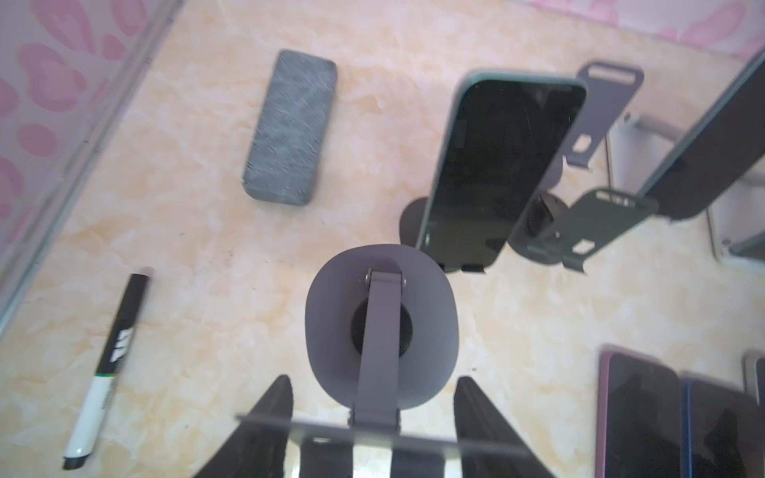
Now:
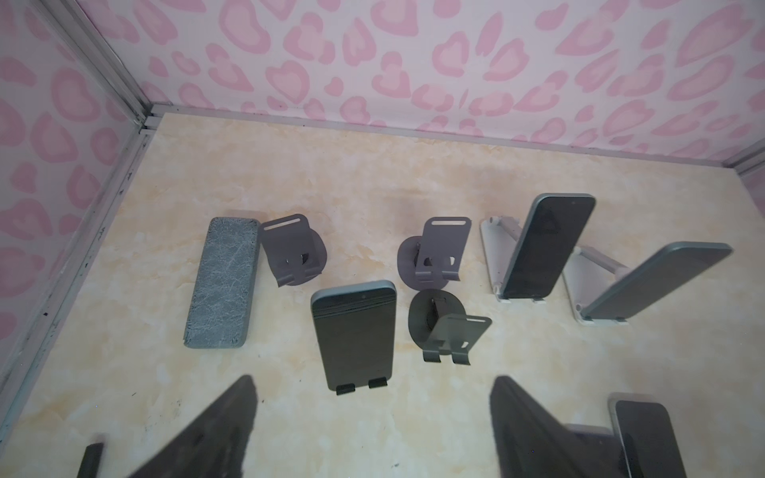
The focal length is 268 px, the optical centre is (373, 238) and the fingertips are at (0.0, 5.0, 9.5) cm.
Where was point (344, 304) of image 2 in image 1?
[512, 110]
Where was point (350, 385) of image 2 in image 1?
[439, 264]
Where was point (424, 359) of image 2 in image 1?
[527, 258]
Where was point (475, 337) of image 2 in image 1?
[609, 237]
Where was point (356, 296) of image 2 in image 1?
[531, 94]
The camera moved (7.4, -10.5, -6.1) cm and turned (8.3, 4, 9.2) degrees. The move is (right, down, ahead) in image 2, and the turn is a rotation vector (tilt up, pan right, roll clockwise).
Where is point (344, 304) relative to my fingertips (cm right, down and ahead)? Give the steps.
Match in image 1: (512, 110)
Lens distortion: small
Corrected for the turn = (512, 110) rotated by (-8.3, -4, -9.2) degrees = (465, 141)
Shift in y = 141 - 304 = -163 px
Pixels from centre = 141 - 238 = -97 px
Depth = (focal length * move down - pixels from centre * move ahead) / shift = (268 * (-10.5) - (-97) * (-6.1)) / (-163) = (-2814 - 591.7) / (-163) = -3405.7 / (-163) = 20.9 cm
Right of the camera ~ -2.3 cm
Down from the camera ~ 4.9 cm
Offset = (right, down, depth) - fingertips = (-2.3, 4.9, 20.9) - (0.0, 5.0, 9.5) = (-2.3, -0.1, 11.4) cm
Would closing now pinch that exact spot? no
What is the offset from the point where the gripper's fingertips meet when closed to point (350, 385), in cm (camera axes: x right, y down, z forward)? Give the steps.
Match in image 1: (439, 264)
Lens distortion: small, but non-square pixels can throw off triangulation
Depth by eye ~ 29.3 cm
Right of the camera ~ -2.6 cm
Down from the camera ~ 15.1 cm
Offset = (right, down, depth) - fingertips = (-2.6, 15.1, 29.3) - (0.0, 5.0, 9.5) = (-2.6, 10.1, 19.8) cm
Would closing now pinch that exact spot? no
